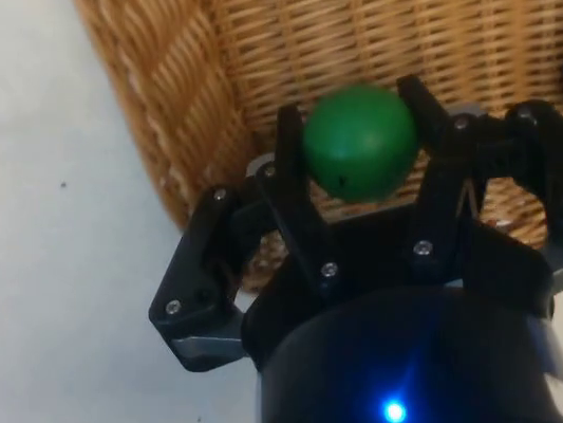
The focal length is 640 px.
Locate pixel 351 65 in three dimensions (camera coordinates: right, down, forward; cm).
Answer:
(3.0, -6.3, 27.8)

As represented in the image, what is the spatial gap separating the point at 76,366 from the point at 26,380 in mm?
38

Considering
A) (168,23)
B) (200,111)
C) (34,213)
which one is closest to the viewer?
(168,23)

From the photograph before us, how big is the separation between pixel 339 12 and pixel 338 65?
2.3cm

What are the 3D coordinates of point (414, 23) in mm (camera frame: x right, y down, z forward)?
(55, -78, 268)

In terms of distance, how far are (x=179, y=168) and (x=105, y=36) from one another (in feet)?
0.19

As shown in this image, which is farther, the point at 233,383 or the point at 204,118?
the point at 233,383

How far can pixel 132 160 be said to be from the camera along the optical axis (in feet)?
1.06

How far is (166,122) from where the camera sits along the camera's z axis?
0.25 m

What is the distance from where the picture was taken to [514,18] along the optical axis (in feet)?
0.87

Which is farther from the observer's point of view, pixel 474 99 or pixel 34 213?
pixel 34 213

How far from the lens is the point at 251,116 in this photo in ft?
0.96

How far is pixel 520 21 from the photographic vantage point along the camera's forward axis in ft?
0.87

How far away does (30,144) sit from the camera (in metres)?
0.32

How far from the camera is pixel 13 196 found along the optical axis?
13.32 inches

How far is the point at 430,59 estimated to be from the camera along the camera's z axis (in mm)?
276

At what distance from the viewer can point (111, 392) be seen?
0.42 metres

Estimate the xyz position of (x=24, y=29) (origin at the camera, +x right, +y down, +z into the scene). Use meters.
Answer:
(-0.115, -0.082, 0.289)

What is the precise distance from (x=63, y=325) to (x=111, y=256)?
0.210 feet

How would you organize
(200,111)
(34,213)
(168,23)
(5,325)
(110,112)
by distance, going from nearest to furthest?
1. (168,23)
2. (200,111)
3. (110,112)
4. (34,213)
5. (5,325)

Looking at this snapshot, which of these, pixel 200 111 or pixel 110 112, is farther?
pixel 110 112

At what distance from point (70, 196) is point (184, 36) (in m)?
0.12

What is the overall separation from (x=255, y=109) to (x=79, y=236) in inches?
5.07
